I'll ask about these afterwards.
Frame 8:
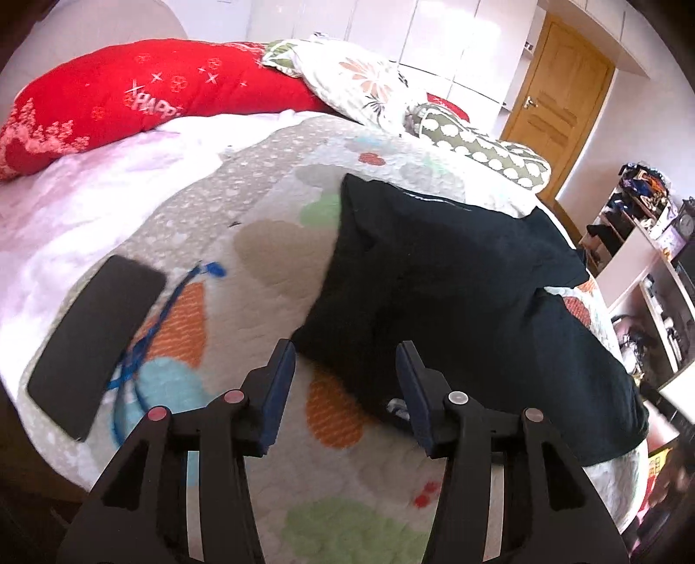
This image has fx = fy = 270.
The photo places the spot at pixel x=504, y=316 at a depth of 21.6 centimetres.
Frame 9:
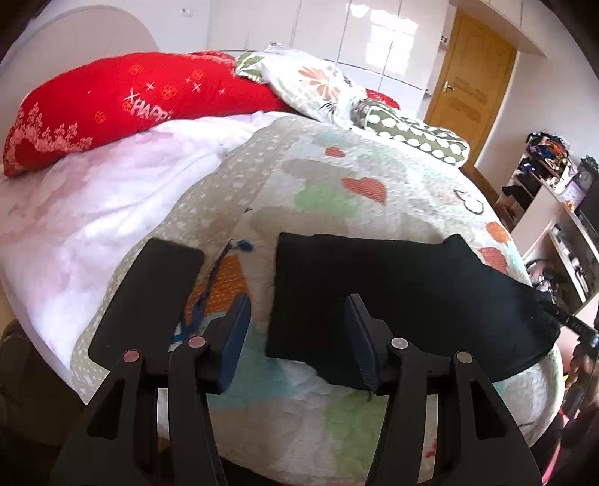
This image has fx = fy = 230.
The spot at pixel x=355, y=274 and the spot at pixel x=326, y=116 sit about 57.3 centimetres from each other.
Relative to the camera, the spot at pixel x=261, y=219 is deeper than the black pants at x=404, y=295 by 8.2 centimetres.
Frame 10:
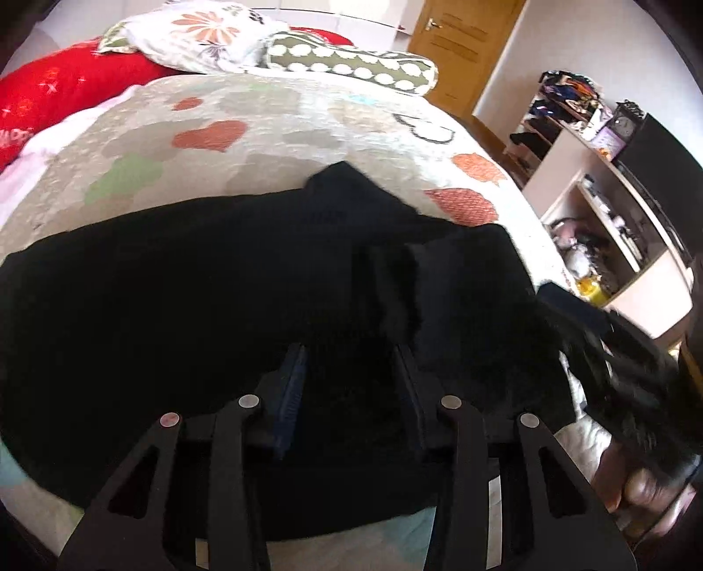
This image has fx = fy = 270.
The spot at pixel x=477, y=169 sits 31.5 centimetres from the camera.
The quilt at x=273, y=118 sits 29.3 centimetres from the camera.
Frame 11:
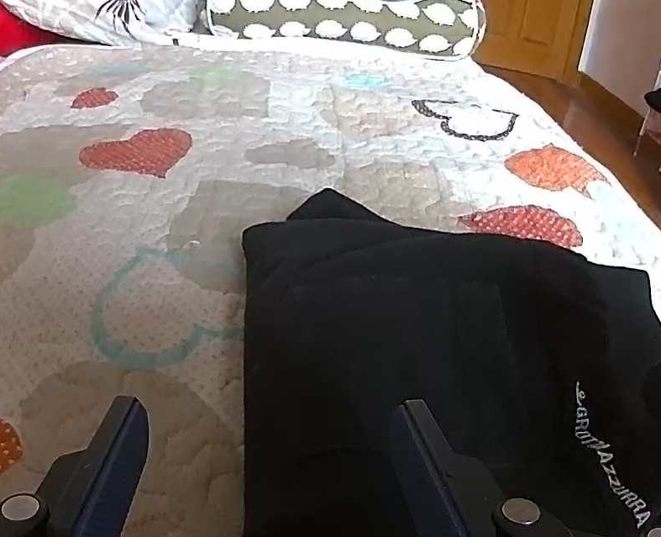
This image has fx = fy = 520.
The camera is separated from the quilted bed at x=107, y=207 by 31.5 centimetres.
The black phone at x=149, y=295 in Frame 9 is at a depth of 18.7 centimetres.
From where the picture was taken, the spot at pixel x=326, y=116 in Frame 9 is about 61.4 centimetres away.
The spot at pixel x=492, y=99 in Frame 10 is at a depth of 210.1 centimetres.
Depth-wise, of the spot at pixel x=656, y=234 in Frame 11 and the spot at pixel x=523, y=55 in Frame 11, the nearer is the spot at pixel x=656, y=234 in Frame 11.
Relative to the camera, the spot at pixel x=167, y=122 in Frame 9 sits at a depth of 49.1 centimetres.
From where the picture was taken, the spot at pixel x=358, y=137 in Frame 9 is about 59.2 centimetres away.
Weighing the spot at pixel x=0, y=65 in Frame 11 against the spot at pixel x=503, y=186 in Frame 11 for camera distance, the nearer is the spot at pixel x=503, y=186 in Frame 11.
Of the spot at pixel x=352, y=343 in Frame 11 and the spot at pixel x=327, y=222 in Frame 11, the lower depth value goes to the spot at pixel x=352, y=343 in Frame 11.
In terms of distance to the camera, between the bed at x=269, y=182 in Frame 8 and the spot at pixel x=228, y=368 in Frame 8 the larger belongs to the bed at x=269, y=182 in Frame 8.
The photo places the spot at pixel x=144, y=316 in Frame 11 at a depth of 24.1 centimetres.
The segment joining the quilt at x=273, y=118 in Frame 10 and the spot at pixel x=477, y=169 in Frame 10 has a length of 28.2 centimetres.
